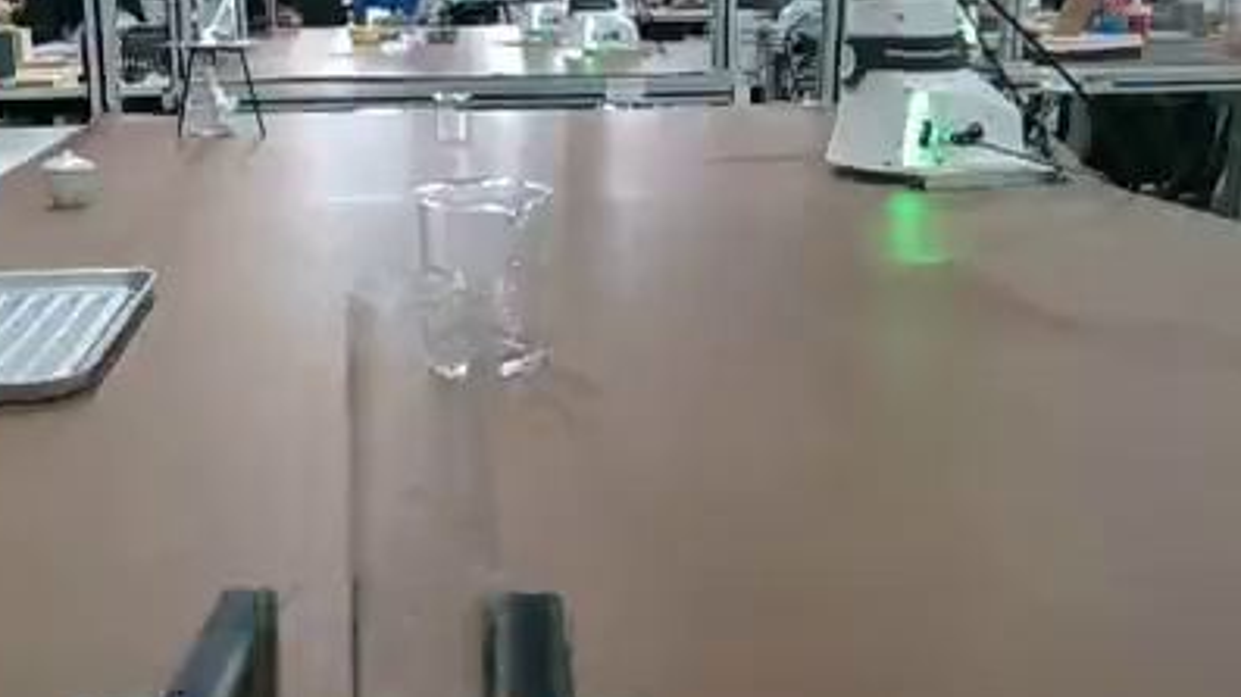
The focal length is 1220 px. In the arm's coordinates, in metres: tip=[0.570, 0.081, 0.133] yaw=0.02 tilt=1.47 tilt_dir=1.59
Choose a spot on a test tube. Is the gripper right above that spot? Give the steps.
Test tube: pixel (414, 589)
Where the gripper would land: (394, 651)
Error right in the picture ≈ 0.005 m
Error up in the picture ≈ -0.022 m (measured parallel to the ground, though from here the point appears above the landing spot)
Picture right, in the arm's axes = (cos(yaw), sin(yaw)) = (cos(0.02), sin(0.02)) = (1.000, 0.020)
Picture up, in the arm's axes = (-sin(yaw), cos(yaw)) = (-0.020, 1.000)
Move = error right × picture right + error up × picture up = 0.005 × (1.000, 0.020) + (-0.022) × (-0.020, 1.000) = (0.005, -0.022) m
Target = tip + move = (0.570, 0.081) + (0.005, -0.022) = (0.575, 0.059) m
Length of the move = √(0.005² + (-0.022)²) = 0.023 m
Lined up (within 0.02 m)? 0.023 ≥ 0.02, so no
